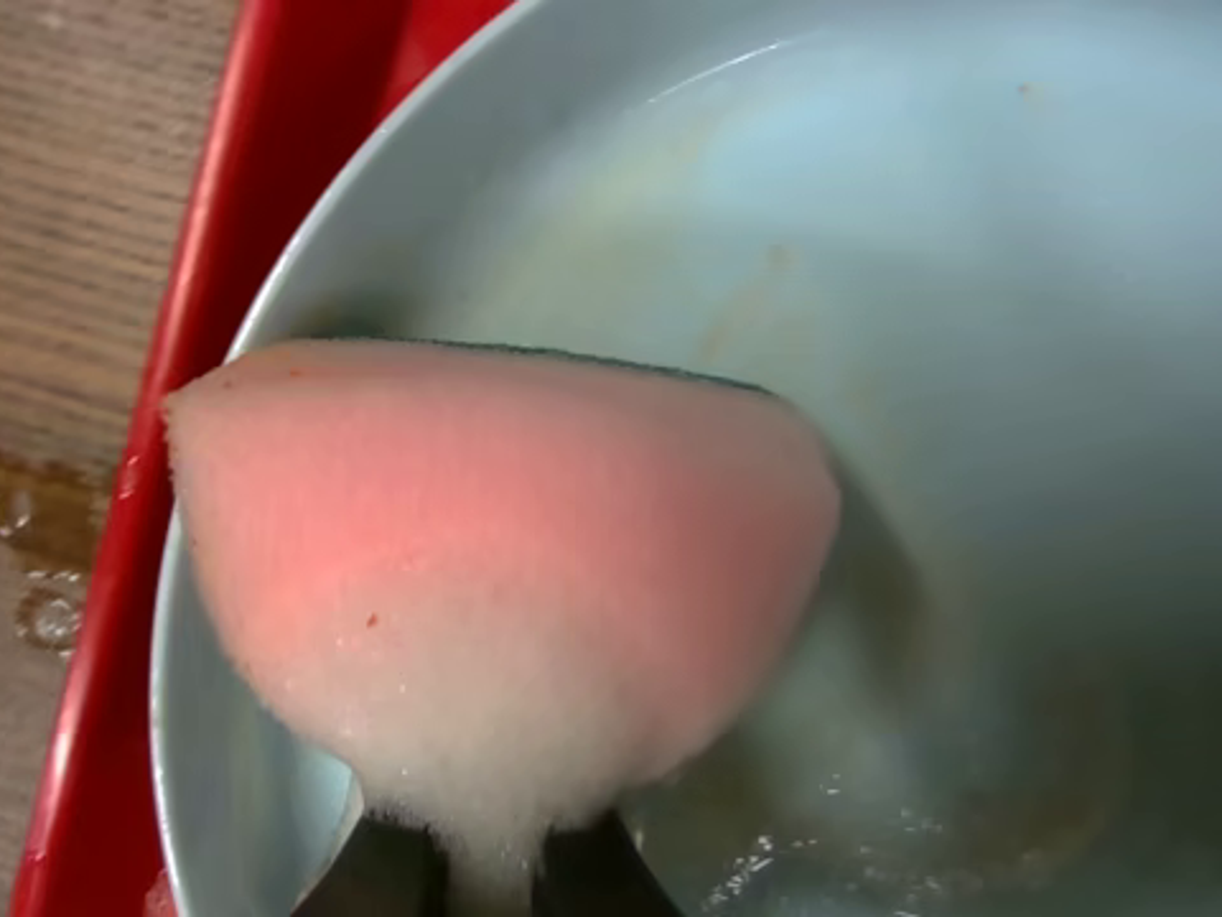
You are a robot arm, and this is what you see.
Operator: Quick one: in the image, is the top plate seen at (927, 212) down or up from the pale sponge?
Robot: up
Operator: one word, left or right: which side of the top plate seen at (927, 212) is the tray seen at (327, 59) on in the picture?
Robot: left
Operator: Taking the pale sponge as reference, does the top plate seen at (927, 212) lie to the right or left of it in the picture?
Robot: right
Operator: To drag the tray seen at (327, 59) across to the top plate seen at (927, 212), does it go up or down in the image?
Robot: down
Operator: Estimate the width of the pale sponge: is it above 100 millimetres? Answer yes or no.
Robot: no
